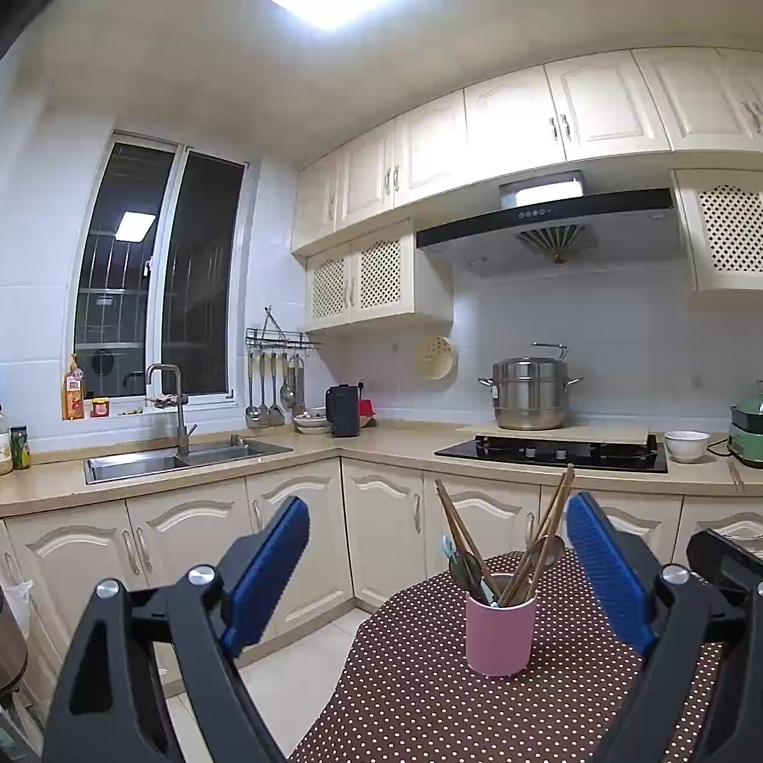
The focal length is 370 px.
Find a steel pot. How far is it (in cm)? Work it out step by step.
Pixel: (528, 387)
Edges: (494, 410), (568, 374)
Size in the image = sqrt((568 - 494)^2 + (410 - 374)^2) = 82 px
True size: about 28.7 cm
Distance from the camera = focal length * true size / size in the image = 370 * 28.7 / 82 = 129.5 cm
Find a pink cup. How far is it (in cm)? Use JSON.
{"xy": [498, 633], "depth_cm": 33.3}
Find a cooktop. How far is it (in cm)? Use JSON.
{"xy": [628, 458], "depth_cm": 105.0}
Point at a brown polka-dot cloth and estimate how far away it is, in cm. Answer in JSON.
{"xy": [408, 708], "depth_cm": 28.5}
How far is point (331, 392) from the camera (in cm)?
159.0
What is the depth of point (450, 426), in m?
1.77
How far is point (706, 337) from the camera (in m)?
1.12
